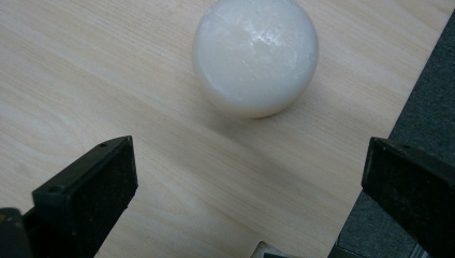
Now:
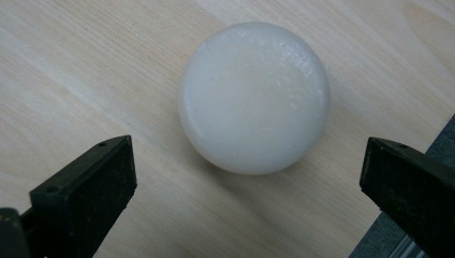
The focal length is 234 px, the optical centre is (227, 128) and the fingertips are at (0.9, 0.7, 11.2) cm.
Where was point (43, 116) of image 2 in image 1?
[75, 100]
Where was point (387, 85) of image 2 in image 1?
[369, 38]
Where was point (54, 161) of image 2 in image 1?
[87, 139]
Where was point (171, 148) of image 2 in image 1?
[188, 114]
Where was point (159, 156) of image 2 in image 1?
[178, 122]
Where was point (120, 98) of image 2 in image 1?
[140, 76]
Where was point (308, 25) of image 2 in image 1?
out of view
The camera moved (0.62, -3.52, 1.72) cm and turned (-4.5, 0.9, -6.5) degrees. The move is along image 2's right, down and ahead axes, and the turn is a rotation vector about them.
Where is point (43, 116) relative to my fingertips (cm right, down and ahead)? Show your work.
In image 1: (75, 100)
Lens distortion: small
With the camera's turn undone = (75, 100) rotated by (4.5, -0.9, 6.5) degrees = (73, 63)
Disparity in y = 63 - 116 = -53 px
Pixels from centre = 63 - 128 = -65 px
Depth = (focal length * move down - pixels from centre * move ahead) / disparity = (234 * (-3.52) - (-65) * 1.72) / (-53) = (-823.68 - (-111.8)) / (-53) = -711.88 / (-53) = 13.4 cm
Right of the camera = (x - centre x) * depth / focal length = (43 - 227) * 13.4 / 234 = -10.5 cm
Down from the camera = (y - centre y) * depth / focal length = (116 - 128) * 13.4 / 234 = -0.7 cm
Offset = (right, down, depth) - fingertips = (-10.5, -0.7, 13.4) - (0.9, 0.7, 11.2) = (-11.4, -1.4, 2.2) cm
Between the fingers? no
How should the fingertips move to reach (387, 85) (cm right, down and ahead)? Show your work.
In image 1: (369, 38)
Lens distortion: small
With the camera's turn undone = (369, 38) rotated by (4.5, -0.9, 6.5) degrees = (379, 34)
Disparity in y = 34 - 85 = -51 px
Pixels from centre = 34 - 128 = -94 px
Depth = (focal length * move down - pixels from centre * move ahead) / disparity = (234 * (-3.52) - (-94) * 1.72) / (-51) = (-823.68 - (-161.68)) / (-51) = -662 / (-51) = 13.0 cm
Right of the camera = (x - centre x) * depth / focal length = (387 - 227) * 13.0 / 234 = 8.9 cm
Down from the camera = (y - centre y) * depth / focal length = (85 - 128) * 13.0 / 234 = -2.4 cm
Offset = (right, down, depth) - fingertips = (8.9, -2.4, 13.0) - (0.9, 0.7, 11.2) = (8.0, -3.1, 1.8) cm
Between the fingers? no
